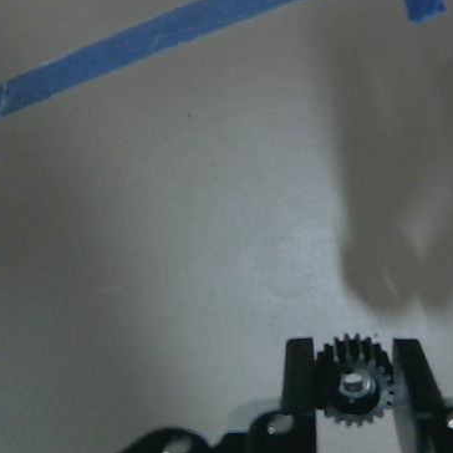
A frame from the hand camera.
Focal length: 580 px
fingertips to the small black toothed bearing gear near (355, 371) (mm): 1 to the right, then 2 up, then 2 back
